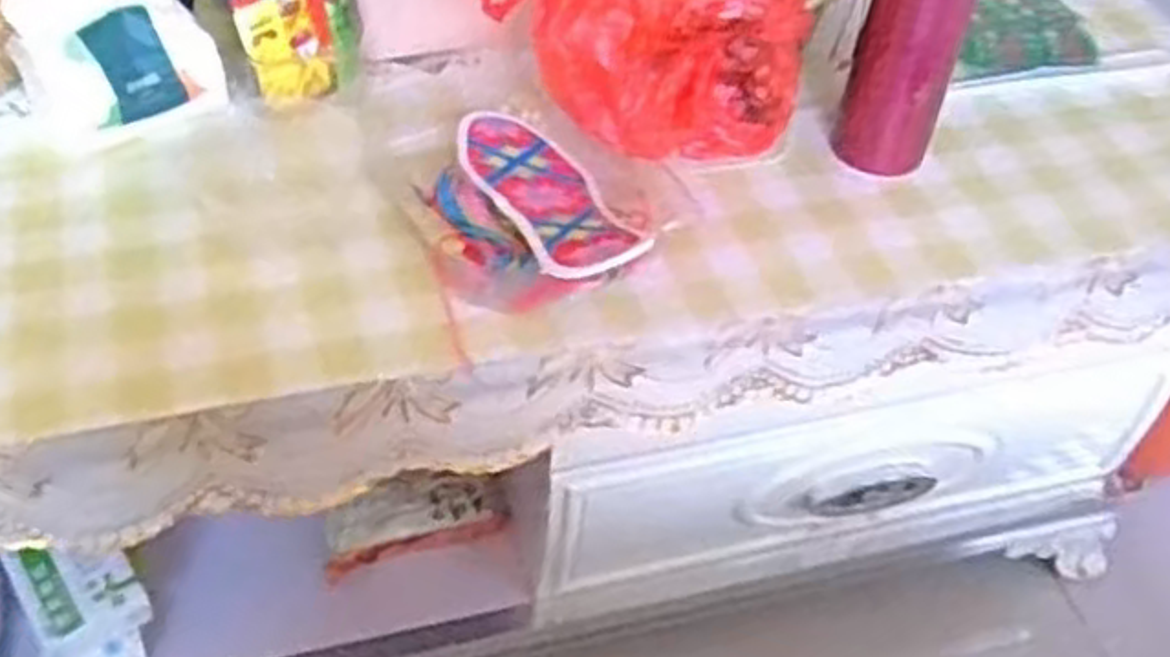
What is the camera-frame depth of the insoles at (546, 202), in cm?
77.6
